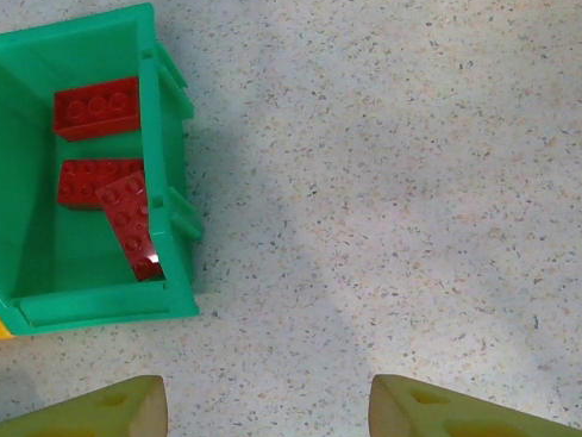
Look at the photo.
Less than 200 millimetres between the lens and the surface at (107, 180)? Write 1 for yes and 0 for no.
0

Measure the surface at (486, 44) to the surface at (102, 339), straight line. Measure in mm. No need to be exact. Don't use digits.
Three hundred twenty-six millimetres.

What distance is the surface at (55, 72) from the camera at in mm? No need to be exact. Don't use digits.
Three hundred six millimetres.

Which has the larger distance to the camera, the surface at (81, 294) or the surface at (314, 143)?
The surface at (314, 143).

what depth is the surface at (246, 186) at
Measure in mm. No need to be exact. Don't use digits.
Three hundred eighteen millimetres.

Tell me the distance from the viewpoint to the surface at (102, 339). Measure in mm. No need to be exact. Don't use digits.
Three hundred three millimetres.

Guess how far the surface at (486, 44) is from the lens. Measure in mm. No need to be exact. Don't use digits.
Three hundred twenty-four millimetres.

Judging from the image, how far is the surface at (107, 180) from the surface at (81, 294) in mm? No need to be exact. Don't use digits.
Eighty-one millimetres.

